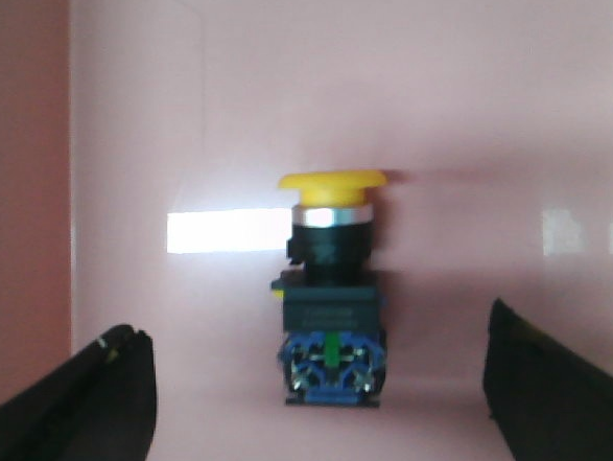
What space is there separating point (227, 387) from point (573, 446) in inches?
6.17

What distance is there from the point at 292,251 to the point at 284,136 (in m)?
0.05

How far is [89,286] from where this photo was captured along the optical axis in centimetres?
22.2

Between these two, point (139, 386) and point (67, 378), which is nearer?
point (67, 378)

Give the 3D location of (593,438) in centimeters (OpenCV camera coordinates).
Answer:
(4.2, 3.0, 7.7)

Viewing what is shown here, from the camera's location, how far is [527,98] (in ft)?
0.66

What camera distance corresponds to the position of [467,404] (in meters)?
0.20

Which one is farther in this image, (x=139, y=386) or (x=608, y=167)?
(x=608, y=167)

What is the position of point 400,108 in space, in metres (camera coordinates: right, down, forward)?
(0.038, -0.049, 0.206)

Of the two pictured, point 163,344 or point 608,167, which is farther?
point 163,344

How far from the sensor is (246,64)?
21.3cm

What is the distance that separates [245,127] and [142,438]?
0.440 feet

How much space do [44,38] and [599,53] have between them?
21.6 centimetres

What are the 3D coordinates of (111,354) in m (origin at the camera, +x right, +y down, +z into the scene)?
(-0.037, 0.023, 0.099)

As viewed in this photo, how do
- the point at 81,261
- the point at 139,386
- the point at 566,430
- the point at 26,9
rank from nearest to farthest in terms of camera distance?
the point at 566,430
the point at 139,386
the point at 26,9
the point at 81,261

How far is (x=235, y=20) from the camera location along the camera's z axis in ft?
0.70

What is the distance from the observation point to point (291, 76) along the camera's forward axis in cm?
21.1

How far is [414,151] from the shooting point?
0.21 metres

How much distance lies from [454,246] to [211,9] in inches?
5.51

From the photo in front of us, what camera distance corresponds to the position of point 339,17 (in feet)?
0.68

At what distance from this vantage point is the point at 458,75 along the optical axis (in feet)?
0.67

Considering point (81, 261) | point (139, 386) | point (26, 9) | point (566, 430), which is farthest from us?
point (81, 261)

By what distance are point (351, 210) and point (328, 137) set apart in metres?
0.04
